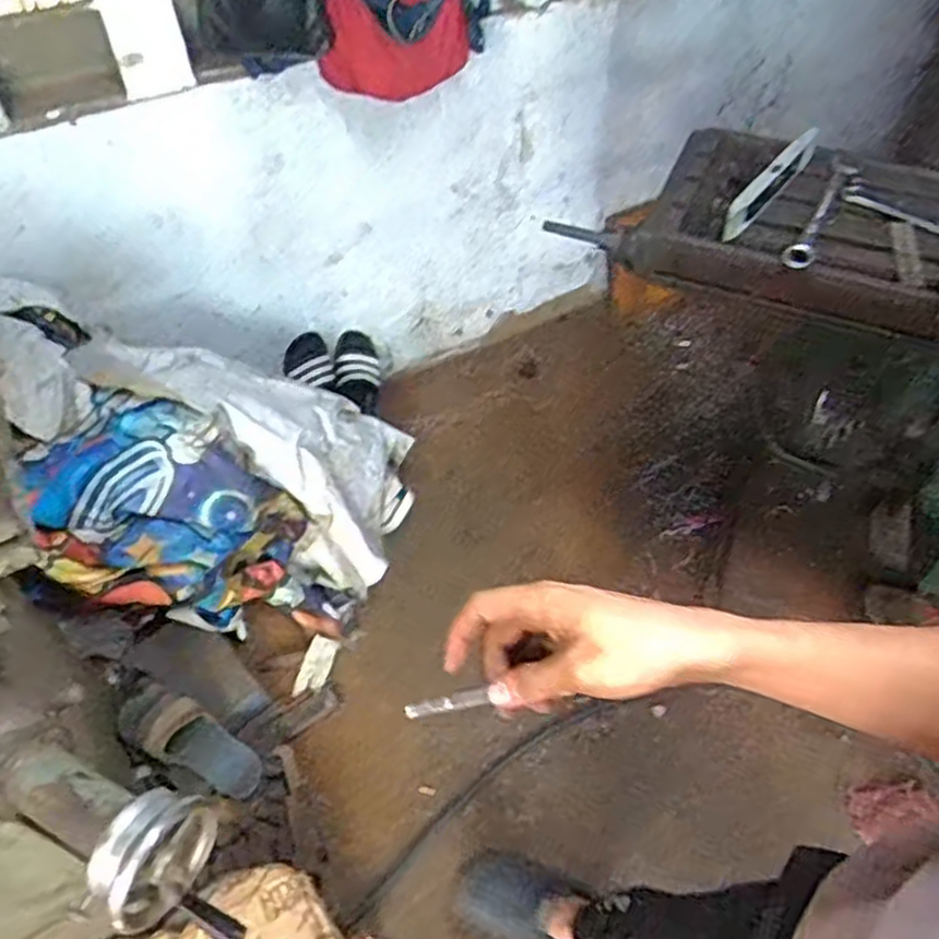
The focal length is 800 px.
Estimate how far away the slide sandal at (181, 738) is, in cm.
147.7
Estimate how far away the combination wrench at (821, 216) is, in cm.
102.0
